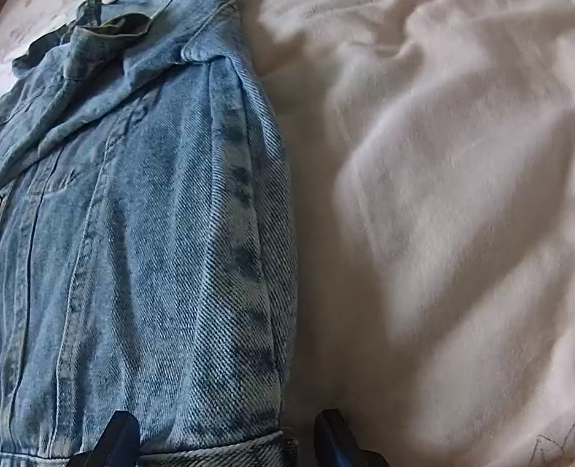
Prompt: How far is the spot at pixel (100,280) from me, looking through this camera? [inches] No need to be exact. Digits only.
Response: 6

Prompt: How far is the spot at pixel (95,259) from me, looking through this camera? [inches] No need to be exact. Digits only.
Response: 6

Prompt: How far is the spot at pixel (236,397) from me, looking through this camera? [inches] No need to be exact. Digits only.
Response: 3

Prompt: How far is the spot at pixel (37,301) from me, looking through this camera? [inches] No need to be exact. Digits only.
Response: 7

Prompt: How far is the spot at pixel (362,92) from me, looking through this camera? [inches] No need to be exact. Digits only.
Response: 6

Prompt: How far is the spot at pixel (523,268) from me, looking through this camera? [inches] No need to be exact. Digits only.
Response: 4

